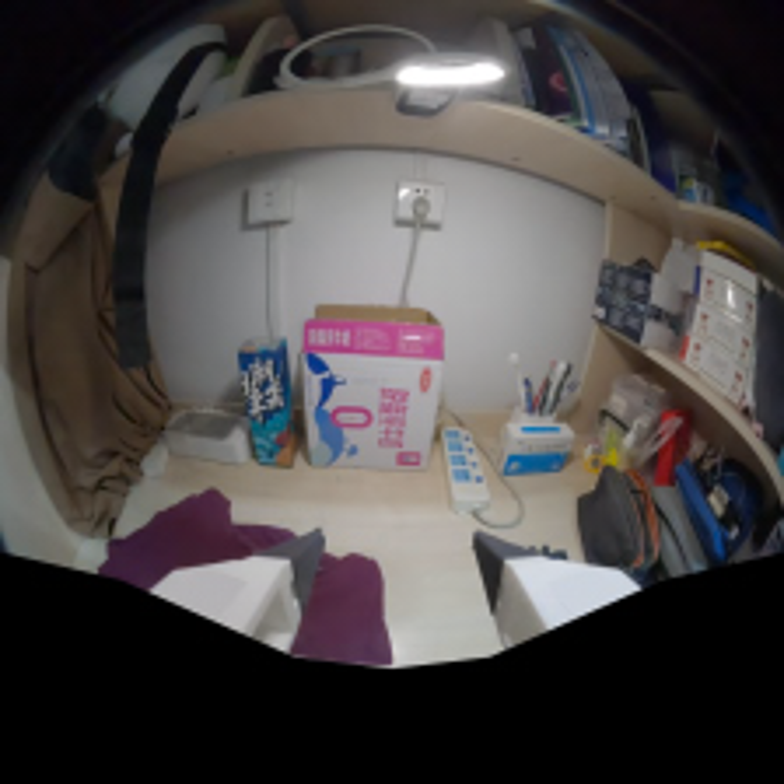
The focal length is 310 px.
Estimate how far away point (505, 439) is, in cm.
55.0
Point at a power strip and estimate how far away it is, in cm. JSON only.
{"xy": [467, 470], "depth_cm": 52.7}
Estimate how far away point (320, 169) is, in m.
0.471
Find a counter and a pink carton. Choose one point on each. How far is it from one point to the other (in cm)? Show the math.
Counter: pixel (421, 509), depth: about 48.3 cm
Pink carton: pixel (372, 390), depth: about 49.0 cm
Offset in the image plane: about 21.3 cm
Depth offset = 49.0 - 48.3 = 0.7 cm
Distance = sqrt(offset in the image plane^2 + depth offset^2) = sqrt(21.3^2 + 0.7^2) = 21.3 cm
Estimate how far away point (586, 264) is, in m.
0.564
